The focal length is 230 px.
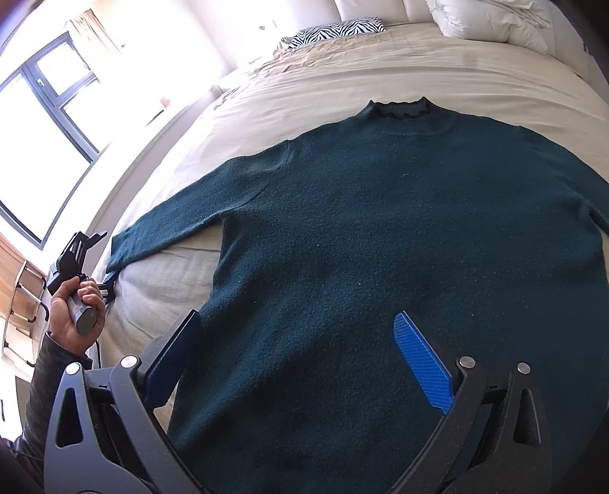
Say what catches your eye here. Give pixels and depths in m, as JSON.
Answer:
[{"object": "sweater", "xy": [380, 247], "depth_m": 0.188}]

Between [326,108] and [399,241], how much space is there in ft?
0.993

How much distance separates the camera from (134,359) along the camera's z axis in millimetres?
60

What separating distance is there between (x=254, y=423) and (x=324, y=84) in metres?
0.600

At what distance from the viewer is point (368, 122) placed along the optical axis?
282 millimetres

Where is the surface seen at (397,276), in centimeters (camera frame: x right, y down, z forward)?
(7.7, 2.6, 17.1)

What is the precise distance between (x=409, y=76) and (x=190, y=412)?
63.9 centimetres

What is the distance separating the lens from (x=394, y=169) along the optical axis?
222 millimetres

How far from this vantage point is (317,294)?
0.616 feet

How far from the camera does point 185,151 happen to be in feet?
1.633

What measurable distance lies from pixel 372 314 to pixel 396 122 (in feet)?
0.816

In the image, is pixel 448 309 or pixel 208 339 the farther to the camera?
pixel 208 339

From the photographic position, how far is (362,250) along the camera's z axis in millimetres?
192

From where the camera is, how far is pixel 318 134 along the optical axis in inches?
11.86

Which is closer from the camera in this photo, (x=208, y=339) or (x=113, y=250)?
(x=208, y=339)

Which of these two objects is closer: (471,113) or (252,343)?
(252,343)

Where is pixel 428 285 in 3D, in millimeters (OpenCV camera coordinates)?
(98, 32, 157)

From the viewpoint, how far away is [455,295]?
145 mm
